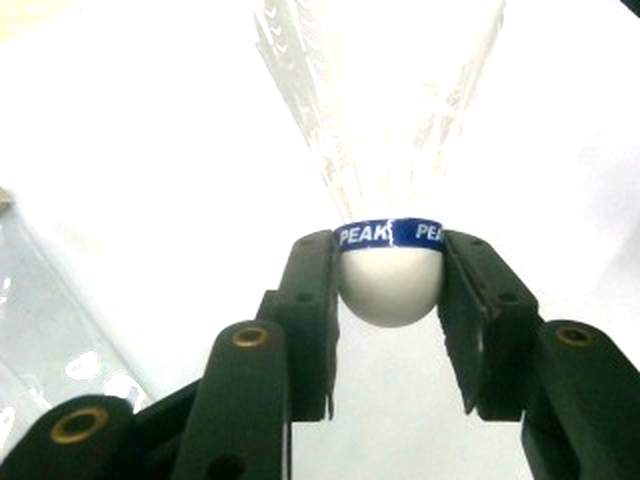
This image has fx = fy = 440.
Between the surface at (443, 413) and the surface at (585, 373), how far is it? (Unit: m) 0.225 m
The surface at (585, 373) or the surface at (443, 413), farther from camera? the surface at (443, 413)
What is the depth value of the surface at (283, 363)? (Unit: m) 0.065 m
